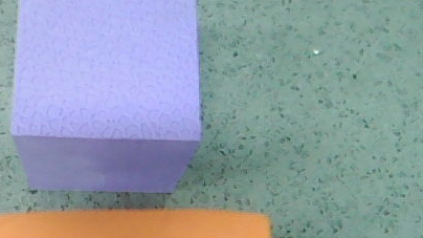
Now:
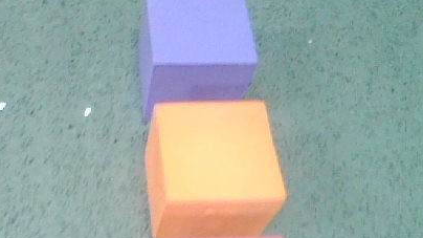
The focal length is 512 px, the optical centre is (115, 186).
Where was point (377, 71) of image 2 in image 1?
[416, 110]
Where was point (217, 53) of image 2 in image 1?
[130, 118]
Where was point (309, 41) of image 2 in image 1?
[314, 50]
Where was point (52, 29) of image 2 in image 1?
out of view
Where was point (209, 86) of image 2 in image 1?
[124, 159]
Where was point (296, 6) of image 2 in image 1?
out of view
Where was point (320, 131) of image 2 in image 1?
[312, 215]
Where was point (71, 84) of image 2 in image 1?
out of view
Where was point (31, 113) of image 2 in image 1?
out of view
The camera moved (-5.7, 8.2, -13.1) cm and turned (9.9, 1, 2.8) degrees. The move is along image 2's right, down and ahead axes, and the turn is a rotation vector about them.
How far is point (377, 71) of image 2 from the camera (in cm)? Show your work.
Match in image 1: (416, 110)
Lens distortion: small
Without the rotation = (416, 110) rotated by (-9.9, -1, -2.8) degrees = (399, 185)
Parallax in y = 185 − 71 = 114 px
Pixels from centre = 185 − 186 = -1 px
Depth = (focal length × move down − pixels from centre × move ahead) ÷ parallax = (512 × 8.2 − (-1) × (-13.1)) ÷ 114 = (4198.4 − 13.1) ÷ 114 = 4185.3 ÷ 114 = 36.7 cm
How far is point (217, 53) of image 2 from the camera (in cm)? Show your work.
Match in image 1: (130, 118)
Lens distortion: small
Without the rotation = (130, 118) rotated by (-9.9, -1, -2.8) degrees = (120, 206)
Parallax in y = 206 − 53 = 153 px
Pixels from centre = 206 − 186 = 20 px
Depth = (focal length × move down − pixels from centre × move ahead) ÷ parallax = (512 × 8.2 − 20 × (-13.1)) ÷ 153 = (4198.4 − (-262)) ÷ 153 = 4460.4 ÷ 153 = 29.2 cm
